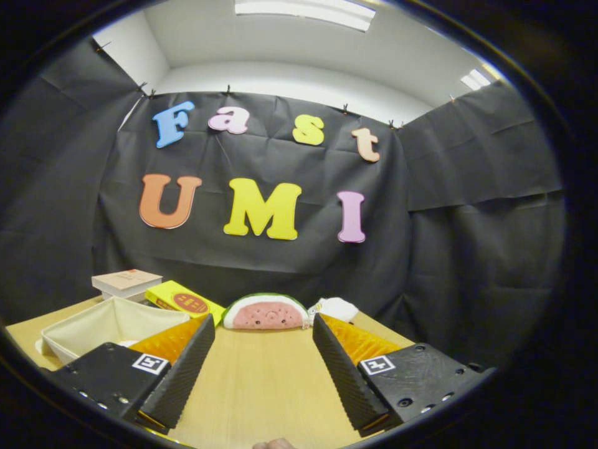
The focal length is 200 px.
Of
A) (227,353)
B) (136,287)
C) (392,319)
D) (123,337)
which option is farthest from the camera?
(392,319)

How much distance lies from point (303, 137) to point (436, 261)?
3.705 ft

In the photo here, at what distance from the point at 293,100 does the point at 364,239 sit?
1120 mm

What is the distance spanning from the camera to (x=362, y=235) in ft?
3.480

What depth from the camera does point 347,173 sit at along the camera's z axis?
1114 mm

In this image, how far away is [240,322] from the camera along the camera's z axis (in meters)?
0.542

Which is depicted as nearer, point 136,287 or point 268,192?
point 136,287

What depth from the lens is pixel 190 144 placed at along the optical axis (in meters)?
0.922

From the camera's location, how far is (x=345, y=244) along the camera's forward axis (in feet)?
3.411

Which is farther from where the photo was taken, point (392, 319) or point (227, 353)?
point (392, 319)

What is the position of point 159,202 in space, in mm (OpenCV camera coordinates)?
(-698, -132, 829)

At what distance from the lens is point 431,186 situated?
1024 millimetres

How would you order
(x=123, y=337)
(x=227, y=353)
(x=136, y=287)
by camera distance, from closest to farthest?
1. (x=123, y=337)
2. (x=227, y=353)
3. (x=136, y=287)

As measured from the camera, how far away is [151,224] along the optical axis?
80.1cm

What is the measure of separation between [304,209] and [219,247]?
47.5cm

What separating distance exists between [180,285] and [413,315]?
4.121 ft

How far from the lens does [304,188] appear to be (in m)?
1.041

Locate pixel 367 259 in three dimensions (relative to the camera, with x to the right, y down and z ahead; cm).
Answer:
(38.4, 21.9, 106.0)

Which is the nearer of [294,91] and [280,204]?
[280,204]

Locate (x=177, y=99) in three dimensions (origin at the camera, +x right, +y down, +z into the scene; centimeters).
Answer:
(-80.2, -103.7, 94.0)

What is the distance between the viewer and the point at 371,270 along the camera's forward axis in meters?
1.054

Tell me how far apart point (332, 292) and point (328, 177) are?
71.3 cm

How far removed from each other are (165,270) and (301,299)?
704 mm
